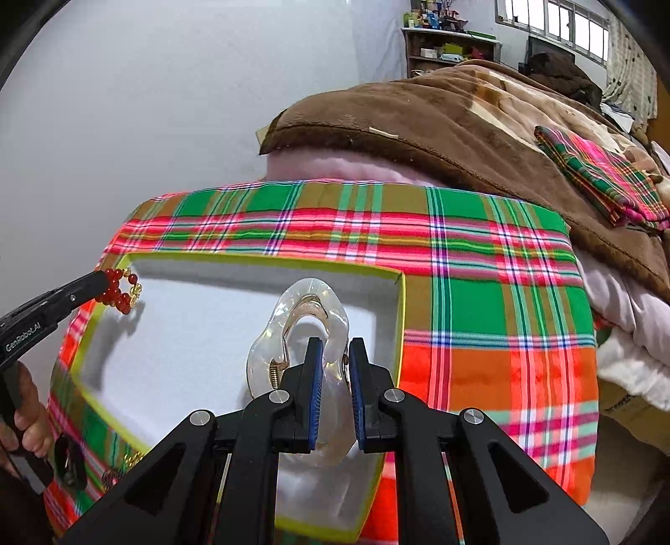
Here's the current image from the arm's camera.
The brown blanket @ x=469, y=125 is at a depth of 331 millimetres.
